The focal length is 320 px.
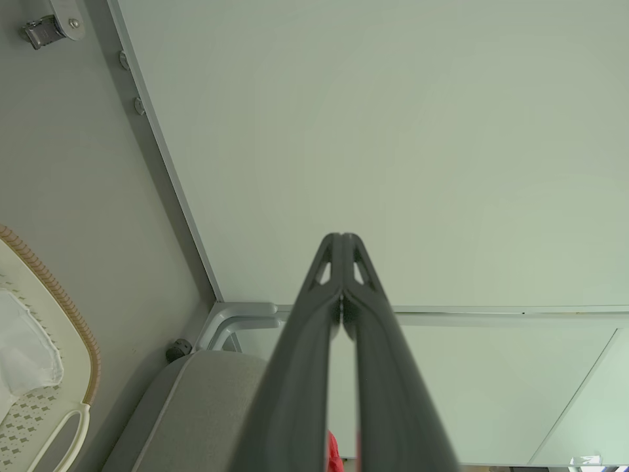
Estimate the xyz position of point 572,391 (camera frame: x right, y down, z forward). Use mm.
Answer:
(860, 520, 1000)

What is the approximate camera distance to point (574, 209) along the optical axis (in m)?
0.64

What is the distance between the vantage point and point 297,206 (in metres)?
0.75

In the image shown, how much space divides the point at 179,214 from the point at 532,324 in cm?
101.1

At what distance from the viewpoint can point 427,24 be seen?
502mm

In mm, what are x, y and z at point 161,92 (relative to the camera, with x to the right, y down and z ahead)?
(-304, -286, 634)

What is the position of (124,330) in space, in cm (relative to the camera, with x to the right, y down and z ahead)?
(-40.0, 19.8, 69.0)

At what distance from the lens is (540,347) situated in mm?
895

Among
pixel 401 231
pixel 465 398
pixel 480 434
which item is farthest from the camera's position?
pixel 480 434

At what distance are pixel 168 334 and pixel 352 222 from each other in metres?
0.55

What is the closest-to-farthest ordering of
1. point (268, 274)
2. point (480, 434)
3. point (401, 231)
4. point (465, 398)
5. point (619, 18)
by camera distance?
point (619, 18), point (401, 231), point (268, 274), point (465, 398), point (480, 434)

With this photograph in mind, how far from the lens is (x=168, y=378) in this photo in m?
0.71

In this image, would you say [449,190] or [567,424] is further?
[567,424]

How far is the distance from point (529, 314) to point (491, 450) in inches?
33.25

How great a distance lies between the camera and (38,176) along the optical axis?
1.660 ft

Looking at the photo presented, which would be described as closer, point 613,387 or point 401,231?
point 401,231

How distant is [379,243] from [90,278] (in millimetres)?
609

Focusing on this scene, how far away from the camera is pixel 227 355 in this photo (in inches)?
30.10

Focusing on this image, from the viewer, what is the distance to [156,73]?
61.3 centimetres

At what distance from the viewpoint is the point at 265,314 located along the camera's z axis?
3.149 feet

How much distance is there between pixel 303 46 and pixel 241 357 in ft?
2.20

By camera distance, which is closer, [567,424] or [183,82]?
[183,82]

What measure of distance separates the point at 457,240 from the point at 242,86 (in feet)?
1.91
